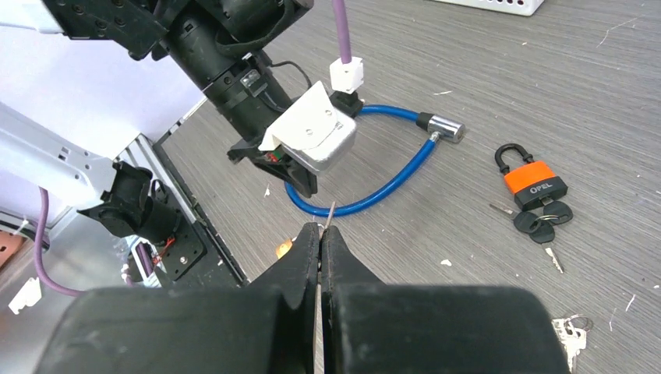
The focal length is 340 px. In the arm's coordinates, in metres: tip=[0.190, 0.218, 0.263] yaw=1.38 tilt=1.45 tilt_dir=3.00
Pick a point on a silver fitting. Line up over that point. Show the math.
Silver fitting: pixel (450, 130)
Where the gripper would land: (421, 328)
Gap right in the image ≈ 0.074 m
Gap up in the image ≈ 0.217 m
Image right, in the arm's axes = (cos(yaw), sin(yaw)) = (cos(1.38), sin(1.38)) = (0.190, 0.982)
Image up, in the arm's axes = (-sin(yaw), cos(yaw)) = (-0.982, 0.190)
Move = gap right × image right + gap up × image up = 0.074 × (0.190, 0.982) + 0.217 × (-0.982, 0.190) = (-0.199, 0.114) m
Target = tip + move = (0.190, 0.218) + (-0.199, 0.114) = (-0.009, 0.332) m
Distance to move = √((-0.199)² + 0.114²) = 0.229 m
Lined up before moving (within 0.02 m)? 0.229 ≥ 0.02, so no
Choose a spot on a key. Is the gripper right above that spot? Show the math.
Key: pixel (526, 222)
Where the gripper would land: (421, 328)
Gap right in the image ≈ 0.122 m
Gap up in the image ≈ 0.090 m
Image right, in the arm's axes = (cos(yaw), sin(yaw)) = (cos(1.38), sin(1.38)) = (0.190, 0.982)
Image up, in the arm's axes = (-sin(yaw), cos(yaw)) = (-0.982, 0.190)
Move = gap right × image right + gap up × image up = 0.122 × (0.190, 0.982) + 0.090 × (-0.982, 0.190) = (-0.065, 0.137) m
Target = tip + move = (0.190, 0.218) + (-0.065, 0.137) = (0.125, 0.355) m
Distance to move = √((-0.065)² + 0.137²) = 0.152 m
Lined up (within 0.02 m)? 0.152 ≥ 0.02, so no
